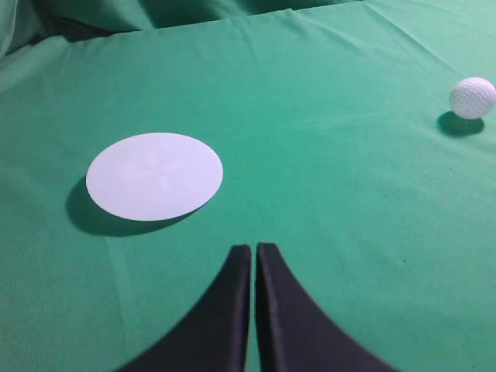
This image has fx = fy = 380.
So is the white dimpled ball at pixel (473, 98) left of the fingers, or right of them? Right
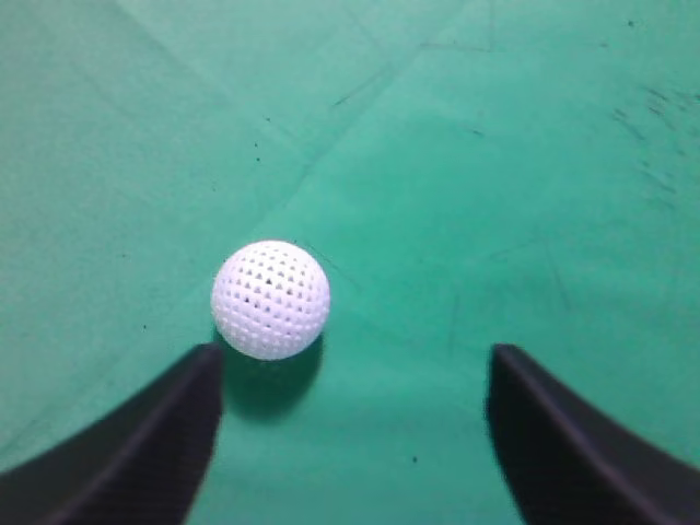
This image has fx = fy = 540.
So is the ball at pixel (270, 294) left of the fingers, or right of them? Left
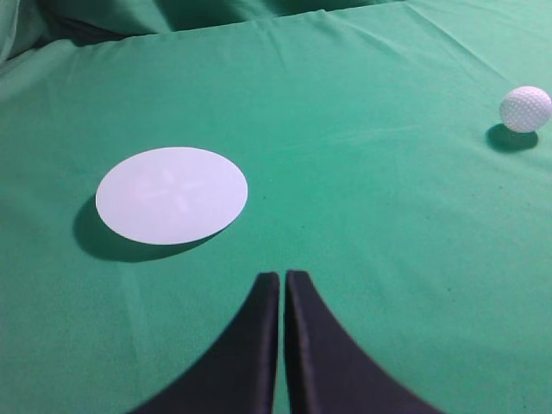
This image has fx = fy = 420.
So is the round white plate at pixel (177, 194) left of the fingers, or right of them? Left
